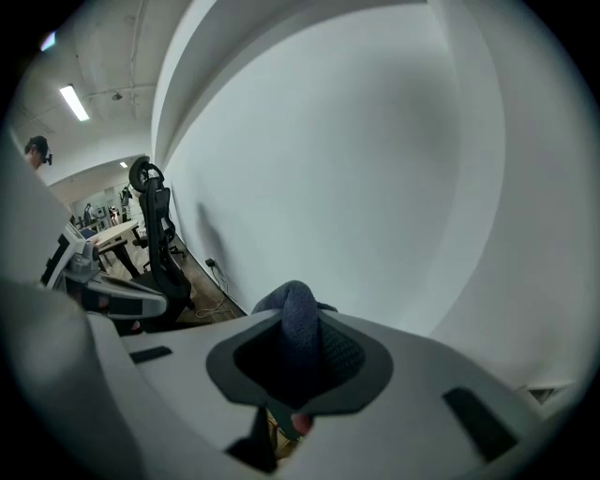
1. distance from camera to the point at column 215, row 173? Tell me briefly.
The point at column 215, row 173 lies at roughly 533 mm from the camera.
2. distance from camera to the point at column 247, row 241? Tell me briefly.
The point at column 247, row 241 lies at roughly 532 mm from the camera.
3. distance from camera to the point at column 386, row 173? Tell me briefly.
The point at column 386, row 173 lies at roughly 192 mm from the camera.
